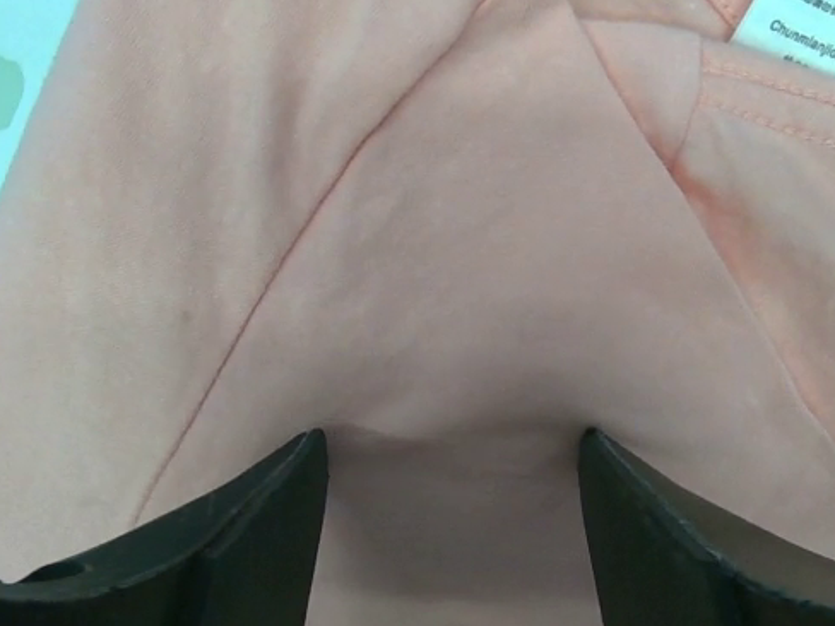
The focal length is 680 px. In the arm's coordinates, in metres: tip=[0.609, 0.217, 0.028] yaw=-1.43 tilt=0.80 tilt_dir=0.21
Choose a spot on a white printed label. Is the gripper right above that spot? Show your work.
White printed label: at (822, 9)
Going straight down, the gripper lands at: (451, 441)
Gap right in the image ≈ 0.077 m
Gap up in the image ≈ 0.092 m
Image right, in the arm's axes = (cos(yaw), sin(yaw)) = (cos(-1.43), sin(-1.43)) = (0.140, -0.990)
Image up, in the arm's axes = (-sin(yaw), cos(yaw)) = (0.990, 0.140)
Move = gap right * image right + gap up * image up = 0.077 * (0.140, -0.990) + 0.092 * (0.990, 0.140) = (0.102, -0.063) m
Goal = tip + move = (0.609, 0.217) + (0.102, -0.063) = (0.711, 0.154) m
Distance to move = sqrt(0.102^2 + (-0.063)^2) = 0.120 m
Lined up (within 0.02 m)? 0.120 >= 0.02, so no
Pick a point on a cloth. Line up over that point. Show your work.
Cloth: at (452, 206)
Going straight down, the gripper lands at: (451, 441)
Gap right in the image ≈ 0.000 m
Gap up in the image ≈ 0.052 m
Image right, in the arm's axes = (cos(yaw), sin(yaw)) = (cos(-1.43), sin(-1.43)) = (0.140, -0.990)
Image up, in the arm's axes = (-sin(yaw), cos(yaw)) = (0.990, 0.140)
Move = gap right * image right + gap up * image up = 0.000 * (0.140, -0.990) + 0.052 * (0.990, 0.140) = (0.051, 0.007) m
Goal = tip + move = (0.609, 0.217) + (0.051, 0.007) = (0.660, 0.224) m
Distance to move = sqrt(0.051^2 + 0.007^2) = 0.051 m
Lined up to begin with (within 0.02 m)? 0.051 >= 0.02, so no
